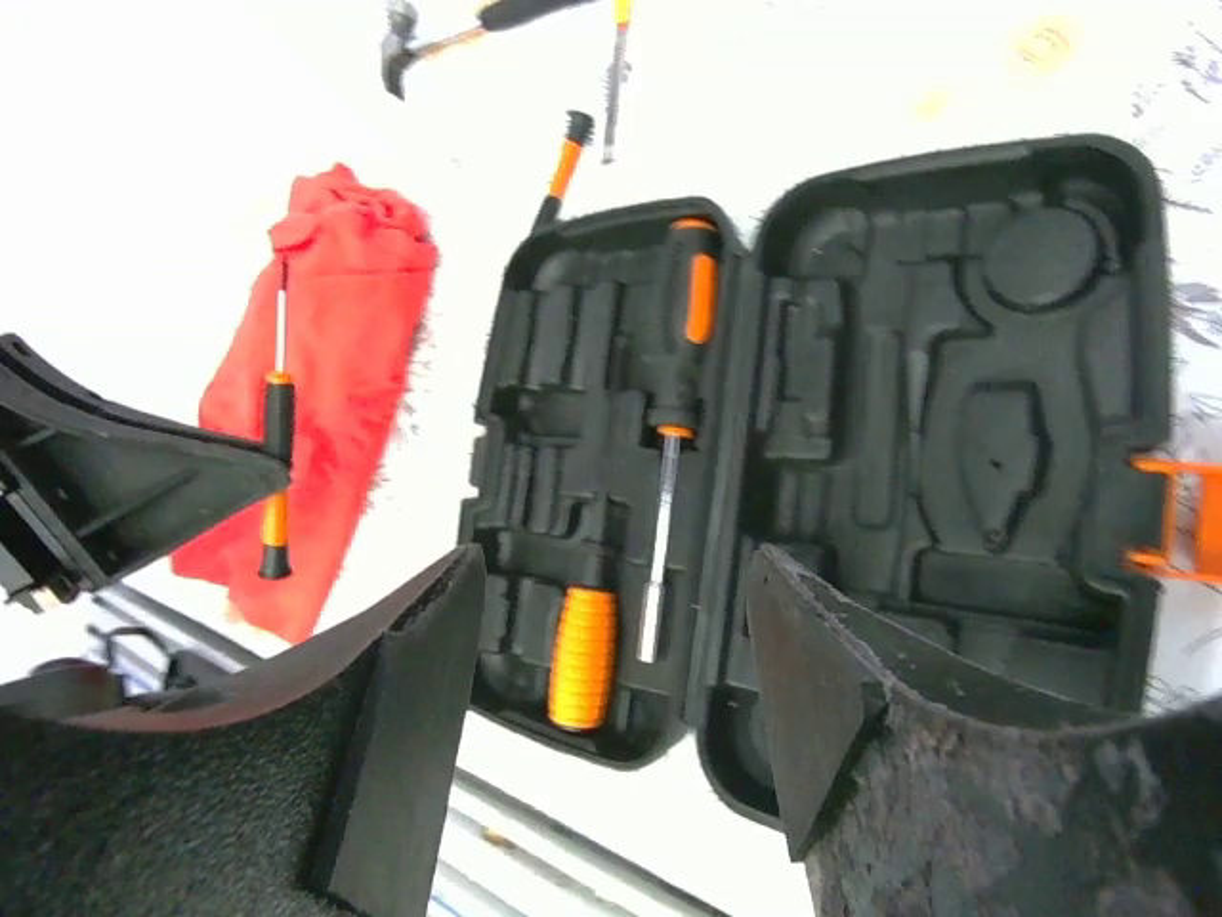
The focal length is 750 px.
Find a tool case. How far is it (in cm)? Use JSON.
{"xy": [936, 377], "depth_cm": 28.1}
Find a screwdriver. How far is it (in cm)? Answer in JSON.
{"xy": [694, 243], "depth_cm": 33.0}
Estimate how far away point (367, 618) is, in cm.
10.3
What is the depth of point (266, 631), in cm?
54.1
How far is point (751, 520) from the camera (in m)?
0.306
